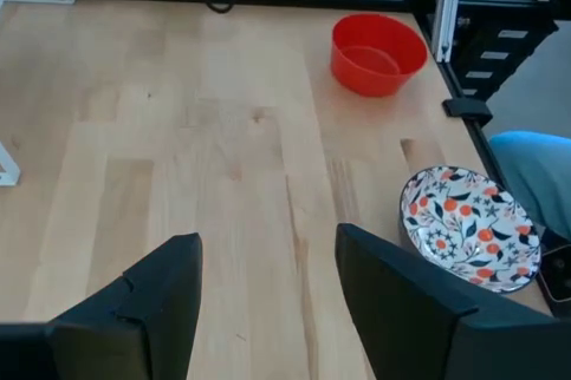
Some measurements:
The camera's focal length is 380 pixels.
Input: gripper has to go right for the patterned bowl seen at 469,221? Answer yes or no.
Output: Yes
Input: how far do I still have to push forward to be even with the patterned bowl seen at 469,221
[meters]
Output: 0.234 meters
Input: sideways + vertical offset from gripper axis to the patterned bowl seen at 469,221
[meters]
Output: Right 0.221 meters, down 0.115 meters
